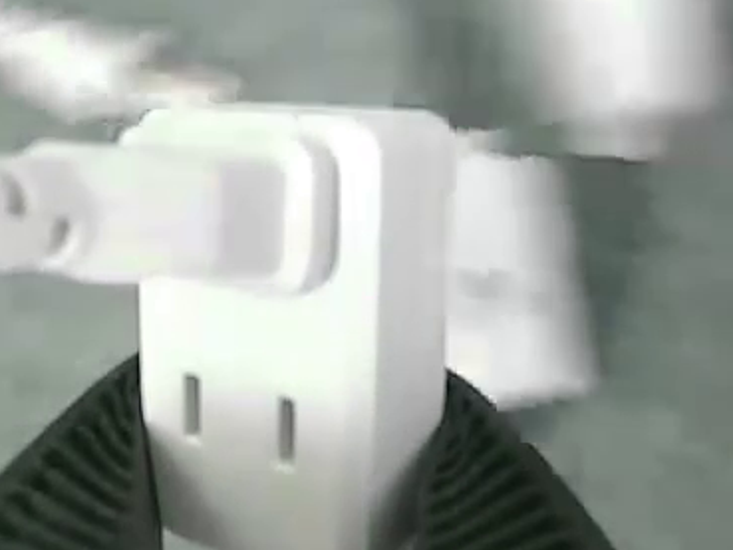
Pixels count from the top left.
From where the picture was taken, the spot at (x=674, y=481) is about 21.1 centimetres away.
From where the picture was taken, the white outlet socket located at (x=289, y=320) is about 10.1 centimetres away.
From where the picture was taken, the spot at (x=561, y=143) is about 20.5 centimetres away.
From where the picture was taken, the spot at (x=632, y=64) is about 20.4 centimetres away.
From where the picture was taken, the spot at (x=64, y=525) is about 9.2 centimetres away.
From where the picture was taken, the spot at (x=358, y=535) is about 10.2 centimetres away.
